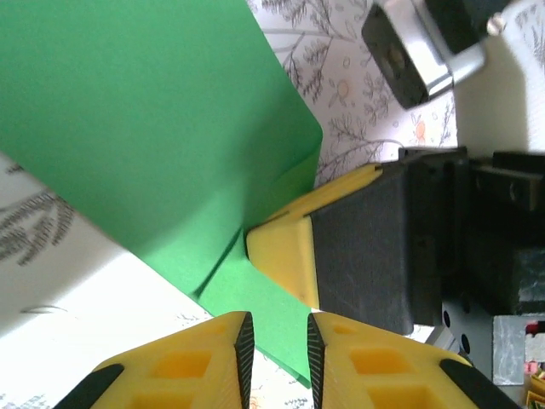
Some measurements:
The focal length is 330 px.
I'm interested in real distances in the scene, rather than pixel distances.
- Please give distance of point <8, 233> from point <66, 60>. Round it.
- About 0.05 m.
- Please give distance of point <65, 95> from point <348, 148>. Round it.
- About 0.14 m.
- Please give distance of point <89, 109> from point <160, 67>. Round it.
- About 0.03 m.
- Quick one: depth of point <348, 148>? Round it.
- About 0.19 m.
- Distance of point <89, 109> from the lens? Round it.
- About 0.10 m.
